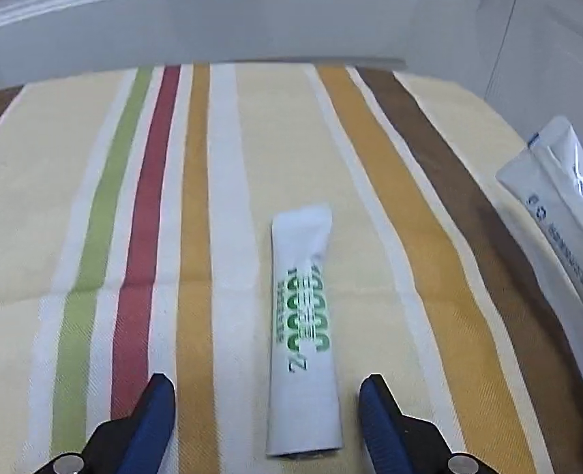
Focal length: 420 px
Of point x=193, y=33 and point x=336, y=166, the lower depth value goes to point x=336, y=166.
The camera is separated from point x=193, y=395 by 0.12 meters.
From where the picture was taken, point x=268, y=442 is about 0.11 meters away.
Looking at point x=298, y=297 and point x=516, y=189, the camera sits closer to point x=298, y=297.
